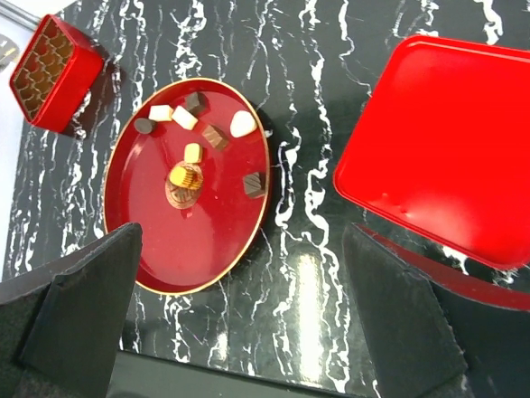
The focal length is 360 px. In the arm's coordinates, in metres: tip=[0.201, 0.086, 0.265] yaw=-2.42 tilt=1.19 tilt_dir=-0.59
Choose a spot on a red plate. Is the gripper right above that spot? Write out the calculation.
Red plate: at (193, 244)
Going straight down, the gripper lands at: (380, 254)
Offset right in the image ≈ -0.242 m
Offset up in the image ≈ 0.021 m
Image right, in the arm's axes = (cos(yaw), sin(yaw)) = (cos(-2.42), sin(-2.42)) = (-0.751, -0.661)
Image up, in the arm's axes = (-sin(yaw), cos(yaw)) = (0.661, -0.751)
Move = offset right × image right + offset up × image up = -0.242 × (-0.751, -0.661) + 0.021 × (0.661, -0.751) = (0.196, 0.144) m
Target = tip + move = (0.201, 0.086) + (0.196, 0.144) = (0.397, 0.230) m
Length of the move = √(0.196² + 0.144²) = 0.243 m
Lined up (within 0.02 m)? 0.243 ≥ 0.02, so no
